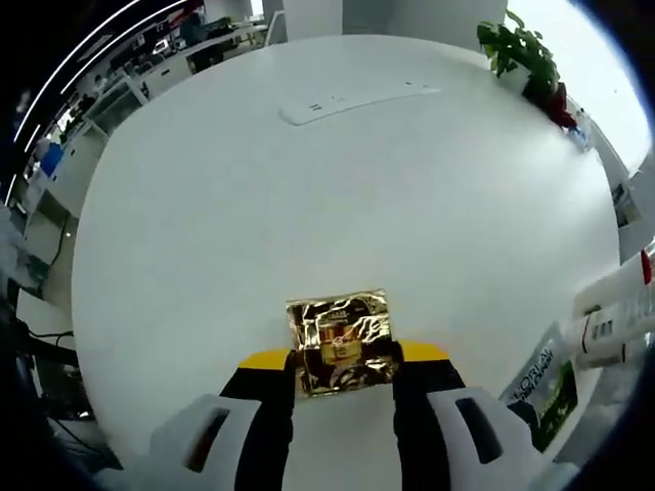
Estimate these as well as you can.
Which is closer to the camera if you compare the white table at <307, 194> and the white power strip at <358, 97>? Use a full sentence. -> Of the white power strip at <358, 97> and the white table at <307, 194>, the one nearer the lens is the white table.
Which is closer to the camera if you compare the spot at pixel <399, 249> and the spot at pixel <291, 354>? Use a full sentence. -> Of the spot at pixel <291, 354> and the spot at pixel <399, 249>, the one nearer the lens is the spot at pixel <291, 354>.
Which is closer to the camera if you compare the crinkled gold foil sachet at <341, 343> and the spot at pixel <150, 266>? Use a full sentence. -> Of the spot at pixel <150, 266> and the crinkled gold foil sachet at <341, 343>, the one nearer the lens is the crinkled gold foil sachet at <341, 343>.
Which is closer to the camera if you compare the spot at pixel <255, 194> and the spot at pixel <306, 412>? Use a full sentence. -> Of the spot at pixel <306, 412> and the spot at pixel <255, 194>, the one nearer the lens is the spot at pixel <306, 412>.
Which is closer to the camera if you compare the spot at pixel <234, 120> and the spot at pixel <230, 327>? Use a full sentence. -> Of the spot at pixel <230, 327> and the spot at pixel <234, 120>, the one nearer the lens is the spot at pixel <230, 327>.
